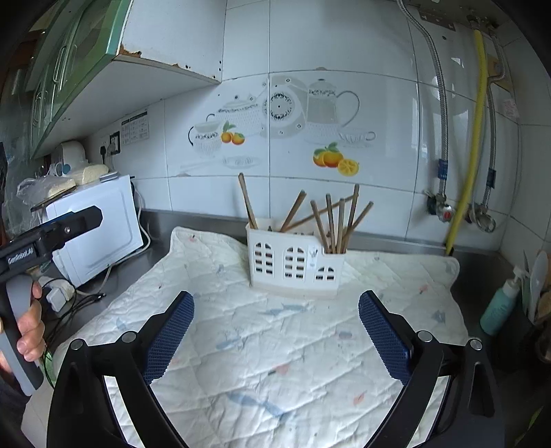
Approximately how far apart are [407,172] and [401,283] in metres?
0.252

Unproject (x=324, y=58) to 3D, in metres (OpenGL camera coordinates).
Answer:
(0.106, 0.374, -0.327)

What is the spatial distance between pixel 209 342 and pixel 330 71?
0.571m

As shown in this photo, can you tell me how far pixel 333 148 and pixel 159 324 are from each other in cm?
43.3

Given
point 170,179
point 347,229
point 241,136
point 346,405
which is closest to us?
point 346,405

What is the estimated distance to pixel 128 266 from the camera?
0.530 m

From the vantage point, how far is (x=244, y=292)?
0.440 metres

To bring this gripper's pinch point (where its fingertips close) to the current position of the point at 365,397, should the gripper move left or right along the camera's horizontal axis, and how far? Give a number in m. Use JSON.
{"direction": "right", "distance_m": 0.125}

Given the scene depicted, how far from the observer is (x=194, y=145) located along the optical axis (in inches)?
19.78

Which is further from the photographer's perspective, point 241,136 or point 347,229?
point 241,136

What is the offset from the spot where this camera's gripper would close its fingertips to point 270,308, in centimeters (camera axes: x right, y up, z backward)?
(-1.0, -10.8, -27.0)

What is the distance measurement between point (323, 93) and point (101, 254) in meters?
0.700

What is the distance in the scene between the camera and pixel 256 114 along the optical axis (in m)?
0.425

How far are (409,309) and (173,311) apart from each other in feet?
1.463

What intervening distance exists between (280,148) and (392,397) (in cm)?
51.1

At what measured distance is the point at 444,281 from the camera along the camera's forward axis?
1.271ft

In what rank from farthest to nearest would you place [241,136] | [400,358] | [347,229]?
[241,136], [347,229], [400,358]

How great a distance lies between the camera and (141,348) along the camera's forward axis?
6.1 centimetres

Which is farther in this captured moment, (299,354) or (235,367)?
(299,354)

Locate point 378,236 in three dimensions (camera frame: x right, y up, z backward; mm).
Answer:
(235, -5, -440)

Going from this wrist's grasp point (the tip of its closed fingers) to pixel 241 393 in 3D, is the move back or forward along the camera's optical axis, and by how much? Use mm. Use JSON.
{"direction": "forward", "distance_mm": 101}

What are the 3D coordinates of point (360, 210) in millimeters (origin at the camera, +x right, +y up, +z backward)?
(189, 53, -440)

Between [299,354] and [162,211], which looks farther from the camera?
[162,211]

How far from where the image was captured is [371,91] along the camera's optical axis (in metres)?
0.330

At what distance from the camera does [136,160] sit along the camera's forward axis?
0.590m

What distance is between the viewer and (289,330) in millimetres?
344

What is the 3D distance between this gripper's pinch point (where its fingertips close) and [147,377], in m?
0.090
